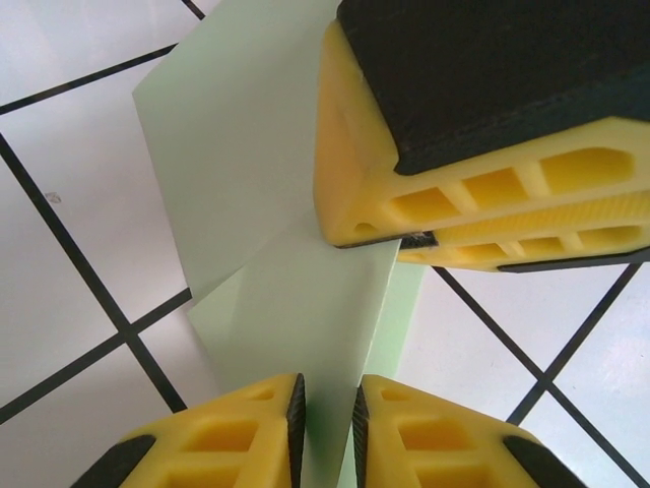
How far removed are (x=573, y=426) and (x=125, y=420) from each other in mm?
144

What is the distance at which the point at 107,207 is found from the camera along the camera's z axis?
13.9 centimetres

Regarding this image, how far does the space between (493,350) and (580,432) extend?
0.038 metres

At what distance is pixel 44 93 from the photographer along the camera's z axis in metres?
0.155

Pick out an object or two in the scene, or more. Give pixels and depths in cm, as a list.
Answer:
- pale green folded paper (244,153): 15.4 cm

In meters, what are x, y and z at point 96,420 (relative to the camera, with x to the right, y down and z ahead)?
(-0.063, 0.049, 0.112)

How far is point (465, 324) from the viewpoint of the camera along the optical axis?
0.476 ft

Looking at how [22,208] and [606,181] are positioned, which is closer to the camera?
[606,181]

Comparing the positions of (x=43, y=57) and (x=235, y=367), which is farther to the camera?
(x=43, y=57)

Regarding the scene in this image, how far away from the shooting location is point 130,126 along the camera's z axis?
15.5 centimetres

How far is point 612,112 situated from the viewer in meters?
0.041

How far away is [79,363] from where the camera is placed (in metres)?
0.117

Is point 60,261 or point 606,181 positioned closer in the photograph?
point 606,181

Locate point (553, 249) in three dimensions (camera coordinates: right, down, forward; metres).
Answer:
(0.048, 0.001, 0.083)

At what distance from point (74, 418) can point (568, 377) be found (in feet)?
0.527

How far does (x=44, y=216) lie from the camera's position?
0.439 ft

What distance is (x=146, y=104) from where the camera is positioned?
0.528 ft

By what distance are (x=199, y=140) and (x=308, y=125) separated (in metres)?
0.043
